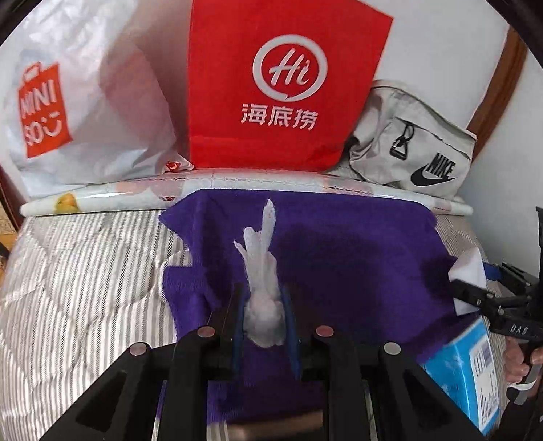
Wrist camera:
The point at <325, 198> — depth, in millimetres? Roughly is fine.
262 mm
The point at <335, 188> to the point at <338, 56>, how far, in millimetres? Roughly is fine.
169 mm
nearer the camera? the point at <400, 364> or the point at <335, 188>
The point at <400, 364>
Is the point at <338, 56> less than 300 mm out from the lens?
Yes
